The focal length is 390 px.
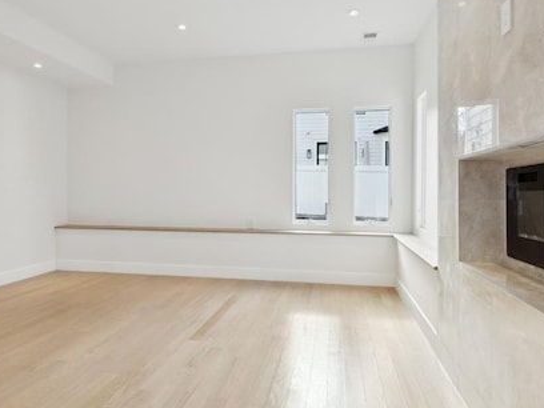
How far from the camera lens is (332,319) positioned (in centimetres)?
355

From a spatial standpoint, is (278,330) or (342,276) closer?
(278,330)

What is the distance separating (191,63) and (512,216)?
4698 mm

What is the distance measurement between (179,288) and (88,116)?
3098 millimetres

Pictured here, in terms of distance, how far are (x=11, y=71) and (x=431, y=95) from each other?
16.5ft

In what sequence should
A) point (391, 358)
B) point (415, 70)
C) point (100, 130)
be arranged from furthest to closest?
point (100, 130) → point (415, 70) → point (391, 358)

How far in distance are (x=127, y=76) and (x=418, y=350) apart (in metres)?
5.17

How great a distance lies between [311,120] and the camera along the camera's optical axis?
209 inches

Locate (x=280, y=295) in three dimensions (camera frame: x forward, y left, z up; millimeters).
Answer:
(4348, -91, -1019)

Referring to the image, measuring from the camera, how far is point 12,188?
4.89 meters

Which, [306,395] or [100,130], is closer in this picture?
[306,395]

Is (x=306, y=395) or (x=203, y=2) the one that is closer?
(x=306, y=395)

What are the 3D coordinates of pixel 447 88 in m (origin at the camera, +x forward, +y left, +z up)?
(2.54, -1.13, 0.75)

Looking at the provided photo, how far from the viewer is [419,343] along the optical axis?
9.89ft

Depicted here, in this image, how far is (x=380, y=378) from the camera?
2423 millimetres

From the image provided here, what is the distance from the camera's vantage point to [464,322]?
85.1 inches

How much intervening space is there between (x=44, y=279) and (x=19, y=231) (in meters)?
0.71

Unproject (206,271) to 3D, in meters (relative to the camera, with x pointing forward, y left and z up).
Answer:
(5.24, 0.90, -0.91)

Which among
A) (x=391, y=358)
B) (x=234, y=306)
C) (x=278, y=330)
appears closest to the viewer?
(x=391, y=358)

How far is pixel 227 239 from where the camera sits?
519 centimetres

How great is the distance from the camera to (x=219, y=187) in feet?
17.9

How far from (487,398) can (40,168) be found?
18.6 ft

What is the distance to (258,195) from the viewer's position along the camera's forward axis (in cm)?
535
